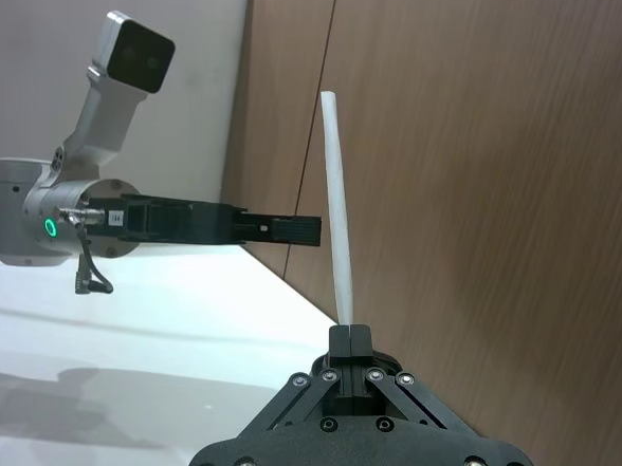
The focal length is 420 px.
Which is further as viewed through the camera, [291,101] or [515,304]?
[291,101]

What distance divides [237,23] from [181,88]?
0.650 ft

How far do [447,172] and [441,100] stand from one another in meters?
0.092

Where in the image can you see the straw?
(337, 206)

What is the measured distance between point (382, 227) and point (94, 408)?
417 millimetres

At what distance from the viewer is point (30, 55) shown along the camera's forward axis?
804 mm

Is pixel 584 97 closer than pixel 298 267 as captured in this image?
Yes

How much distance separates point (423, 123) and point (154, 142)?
0.671m

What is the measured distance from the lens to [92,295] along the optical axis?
64.4cm

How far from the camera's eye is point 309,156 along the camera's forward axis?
0.760 meters

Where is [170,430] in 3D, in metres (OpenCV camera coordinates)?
(-0.139, 0.196, 0.410)

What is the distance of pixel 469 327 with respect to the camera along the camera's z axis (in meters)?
0.485

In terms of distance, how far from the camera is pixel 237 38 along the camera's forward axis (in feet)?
3.203

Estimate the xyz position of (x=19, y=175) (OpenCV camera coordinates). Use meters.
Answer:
(-0.231, -0.045, 0.334)

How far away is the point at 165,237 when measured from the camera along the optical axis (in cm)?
24.3

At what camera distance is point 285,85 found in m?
0.828

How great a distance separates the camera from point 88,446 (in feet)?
1.252

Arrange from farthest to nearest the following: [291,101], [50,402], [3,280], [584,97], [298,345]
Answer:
[291,101] → [3,280] → [298,345] → [50,402] → [584,97]
